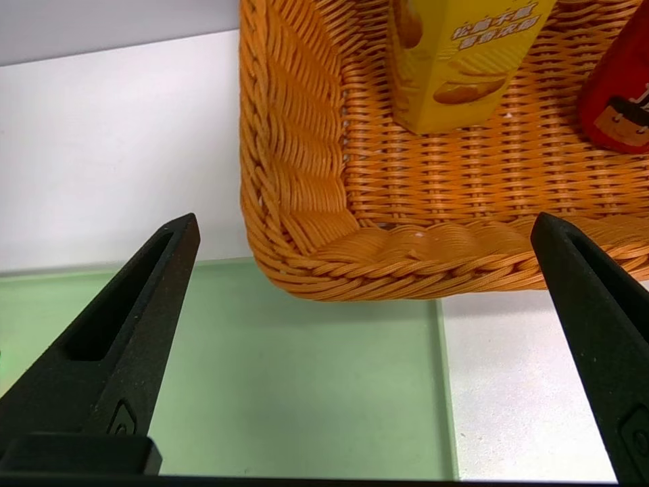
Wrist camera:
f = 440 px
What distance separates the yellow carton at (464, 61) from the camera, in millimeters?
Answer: 190 millimeters
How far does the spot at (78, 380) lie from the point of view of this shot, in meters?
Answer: 0.073 meters
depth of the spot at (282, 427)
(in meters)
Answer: 0.249 meters
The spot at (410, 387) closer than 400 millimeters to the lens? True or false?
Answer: true
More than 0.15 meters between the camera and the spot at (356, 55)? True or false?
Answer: true
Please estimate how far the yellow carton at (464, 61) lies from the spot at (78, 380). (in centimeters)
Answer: 18.5 centimeters
